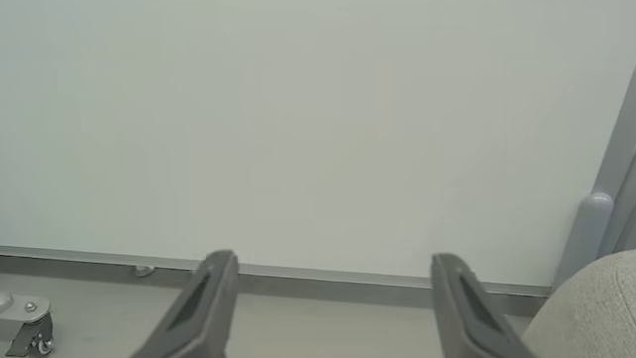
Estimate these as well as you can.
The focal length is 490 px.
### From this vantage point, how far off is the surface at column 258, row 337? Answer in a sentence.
By my estimate, the surface at column 258, row 337 is 705 millimeters from the camera.

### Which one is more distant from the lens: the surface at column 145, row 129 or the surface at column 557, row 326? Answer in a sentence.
Between the surface at column 557, row 326 and the surface at column 145, row 129, the one that lies farther from the camera is the surface at column 145, row 129.

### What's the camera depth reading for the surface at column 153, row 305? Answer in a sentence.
The image puts the surface at column 153, row 305 at a depth of 769 millimeters.

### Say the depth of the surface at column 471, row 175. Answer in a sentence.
From the lens, the surface at column 471, row 175 is about 616 millimeters away.

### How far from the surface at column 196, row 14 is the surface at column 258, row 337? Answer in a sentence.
distance from the surface at column 258, row 337 to the surface at column 196, row 14 is roughly 445 millimeters

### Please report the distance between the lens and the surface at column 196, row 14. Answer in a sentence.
In camera coordinates, the surface at column 196, row 14 has a depth of 561 millimeters.

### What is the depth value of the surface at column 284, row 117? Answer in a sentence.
The estimated depth of the surface at column 284, row 117 from the camera is 611 millimeters.

